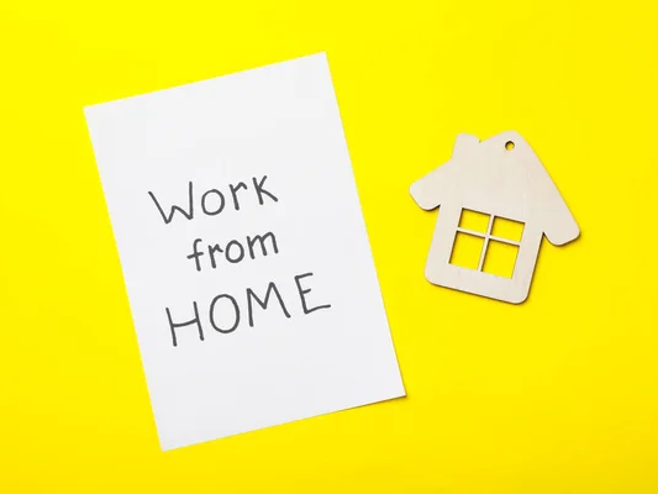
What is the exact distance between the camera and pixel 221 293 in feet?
2.15

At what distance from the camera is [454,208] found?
65 cm

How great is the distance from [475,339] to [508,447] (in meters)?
0.09

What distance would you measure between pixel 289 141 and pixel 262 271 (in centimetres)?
11

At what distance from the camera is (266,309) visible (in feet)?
2.15

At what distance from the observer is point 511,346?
65cm

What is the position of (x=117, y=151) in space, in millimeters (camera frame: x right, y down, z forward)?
(-171, -77, 656)

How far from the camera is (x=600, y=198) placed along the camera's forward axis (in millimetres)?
656

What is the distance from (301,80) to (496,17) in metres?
0.17

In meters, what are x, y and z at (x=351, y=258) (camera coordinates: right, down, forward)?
(0.02, 0.01, 0.65)

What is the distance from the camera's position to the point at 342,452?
655mm

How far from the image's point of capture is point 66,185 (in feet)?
2.16

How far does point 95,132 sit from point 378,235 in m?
0.24

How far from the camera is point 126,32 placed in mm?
655

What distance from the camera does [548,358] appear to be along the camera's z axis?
66cm

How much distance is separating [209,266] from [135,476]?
180mm

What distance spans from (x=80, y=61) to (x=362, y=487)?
41 centimetres

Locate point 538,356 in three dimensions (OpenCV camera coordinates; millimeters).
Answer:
(170, 88, 655)
